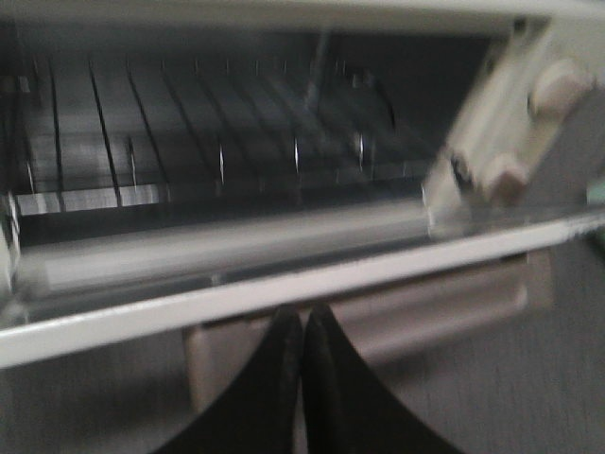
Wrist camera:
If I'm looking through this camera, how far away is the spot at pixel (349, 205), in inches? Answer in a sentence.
Measured from the camera, the spot at pixel (349, 205) is 12.4 inches away.
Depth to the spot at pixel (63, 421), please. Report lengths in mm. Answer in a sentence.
The z-distance from the camera to the spot at pixel (63, 421) is 216 millimetres.
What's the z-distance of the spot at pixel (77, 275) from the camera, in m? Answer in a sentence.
The spot at pixel (77, 275) is at a depth of 0.226 metres.
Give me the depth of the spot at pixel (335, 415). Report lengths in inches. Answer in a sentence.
From the lens, the spot at pixel (335, 415) is about 2.7 inches away.
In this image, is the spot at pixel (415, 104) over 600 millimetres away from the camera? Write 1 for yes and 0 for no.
0
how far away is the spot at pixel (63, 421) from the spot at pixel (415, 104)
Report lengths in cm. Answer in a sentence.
The distance of the spot at pixel (415, 104) from the spot at pixel (63, 421) is about 29.4 centimetres.
